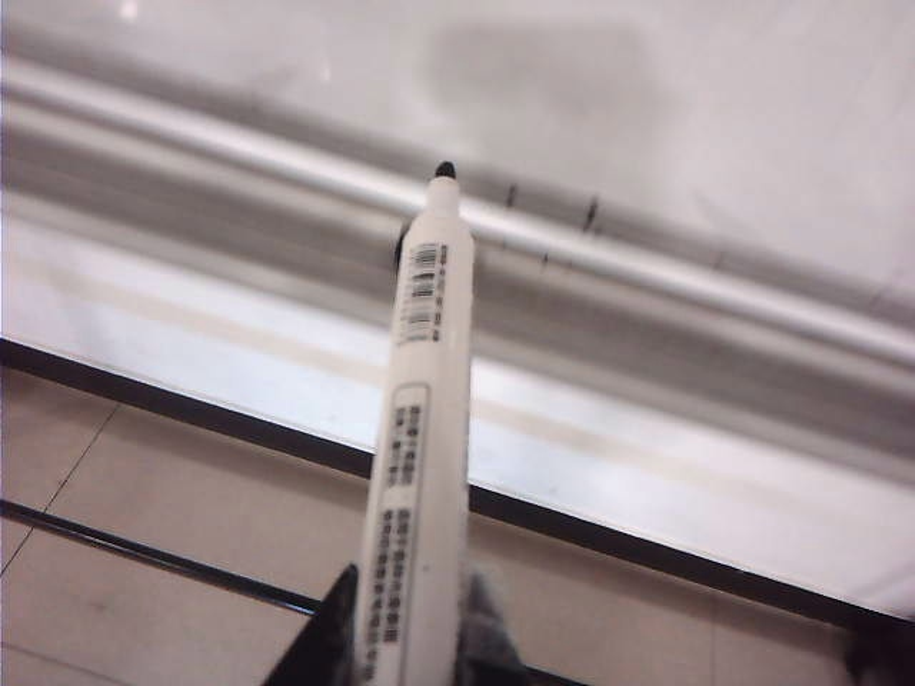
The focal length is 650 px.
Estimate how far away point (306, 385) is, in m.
1.003
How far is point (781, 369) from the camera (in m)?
0.301
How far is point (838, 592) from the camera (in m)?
1.147
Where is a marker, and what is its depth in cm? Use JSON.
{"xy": [415, 539], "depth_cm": 9.2}
